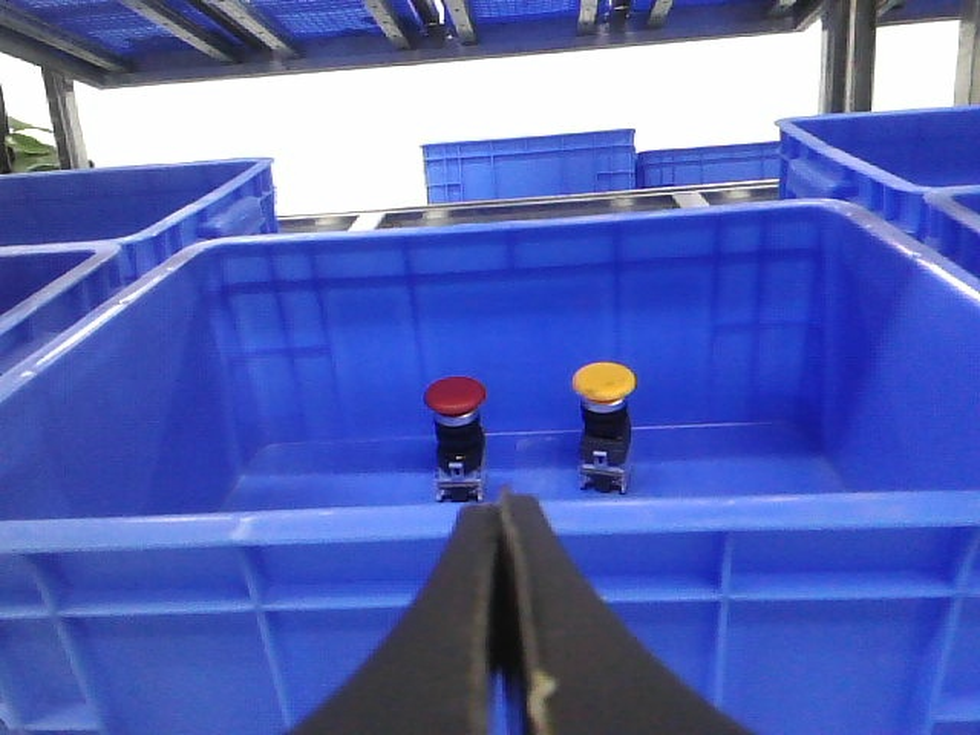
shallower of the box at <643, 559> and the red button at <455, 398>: The box
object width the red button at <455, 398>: 0.037 metres
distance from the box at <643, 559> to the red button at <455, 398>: 0.246 metres
